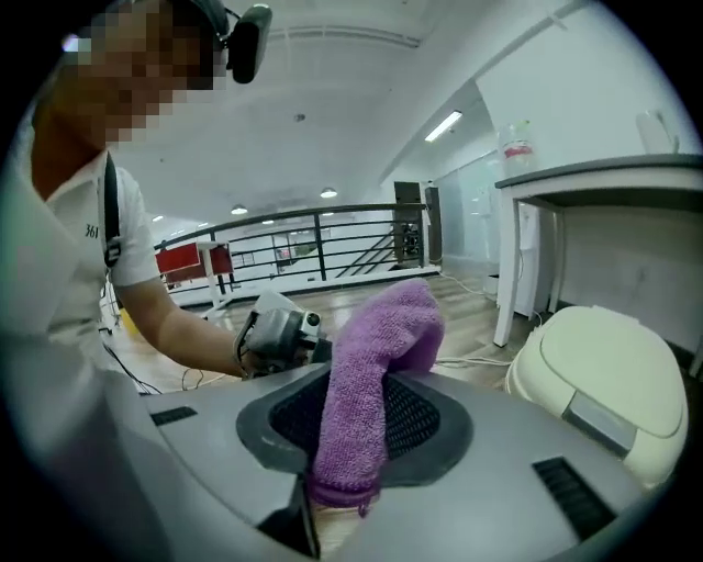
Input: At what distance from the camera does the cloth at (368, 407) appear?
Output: approx. 0.08 metres
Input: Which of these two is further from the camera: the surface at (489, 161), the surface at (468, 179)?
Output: the surface at (468, 179)
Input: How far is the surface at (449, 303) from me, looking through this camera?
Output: approx. 1.24 metres
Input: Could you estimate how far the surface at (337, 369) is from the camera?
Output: approx. 0.09 metres
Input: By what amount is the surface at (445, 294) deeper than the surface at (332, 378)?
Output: approx. 1.36 metres
